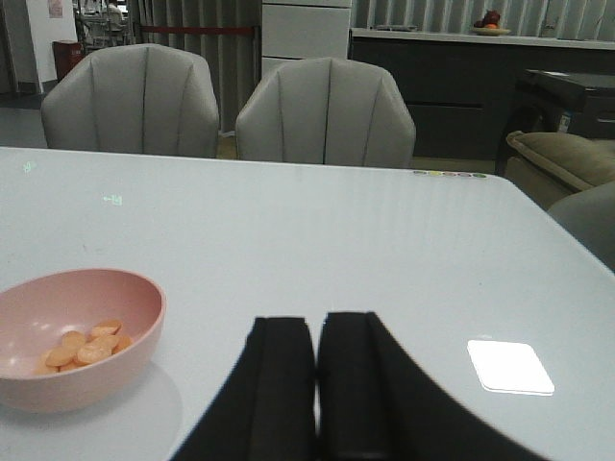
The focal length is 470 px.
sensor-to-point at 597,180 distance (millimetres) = 1227
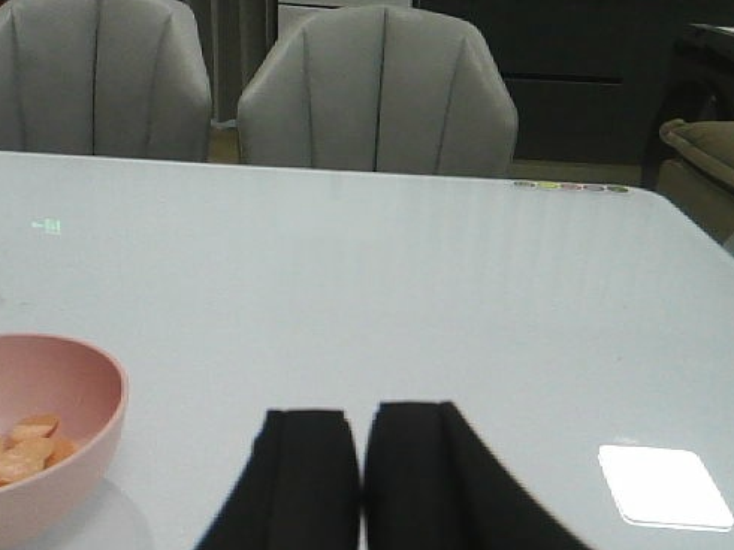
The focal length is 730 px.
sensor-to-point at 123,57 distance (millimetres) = 1331
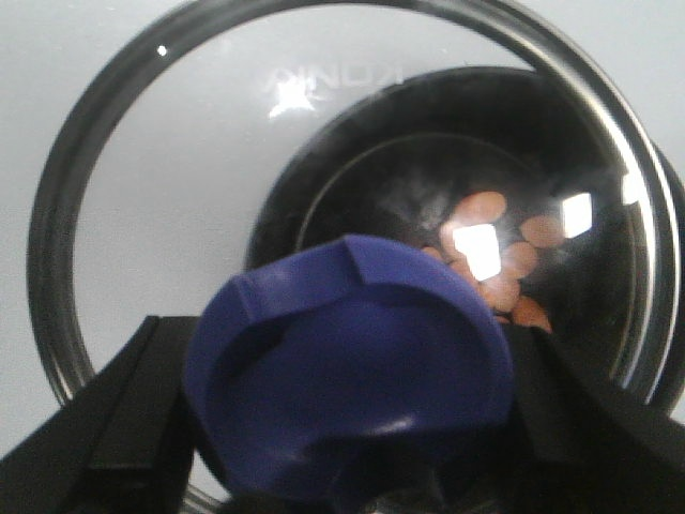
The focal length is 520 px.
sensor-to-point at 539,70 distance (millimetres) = 177
